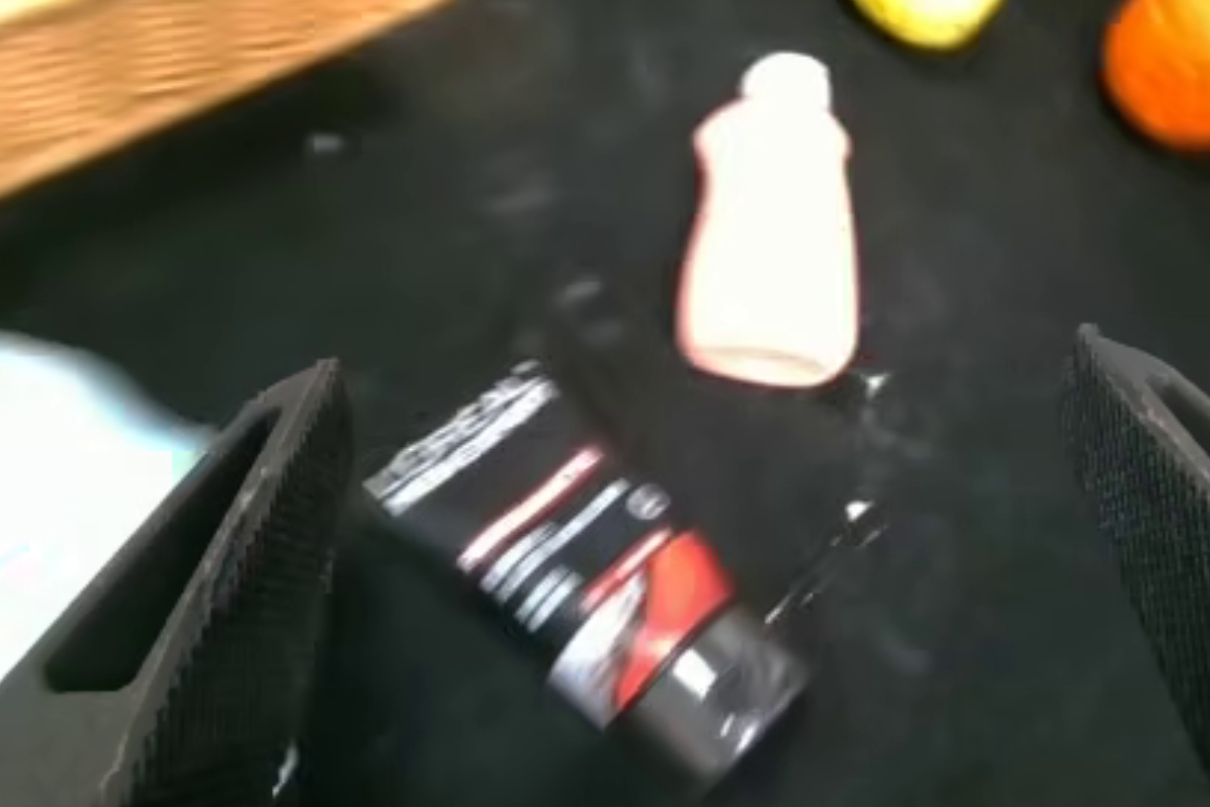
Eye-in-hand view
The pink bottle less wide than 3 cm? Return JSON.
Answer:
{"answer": false}
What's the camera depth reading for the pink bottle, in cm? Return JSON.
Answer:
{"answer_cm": 28.8}
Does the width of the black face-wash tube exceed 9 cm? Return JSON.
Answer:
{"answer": false}
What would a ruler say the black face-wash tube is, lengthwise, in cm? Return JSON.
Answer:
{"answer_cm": 11.6}
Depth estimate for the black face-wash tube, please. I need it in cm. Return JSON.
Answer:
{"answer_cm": 25.2}
